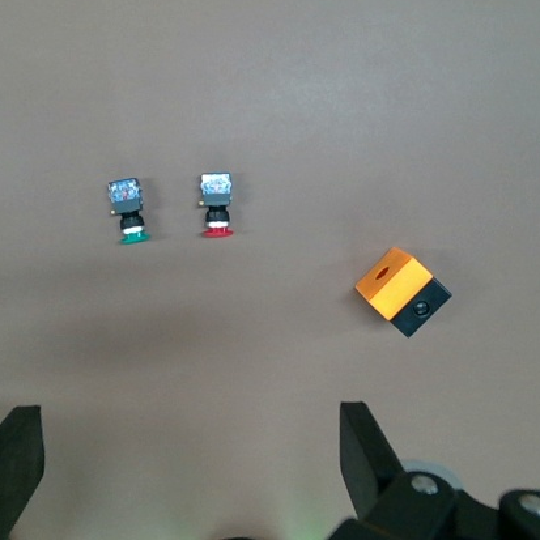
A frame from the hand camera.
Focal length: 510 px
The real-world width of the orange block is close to 72 mm.
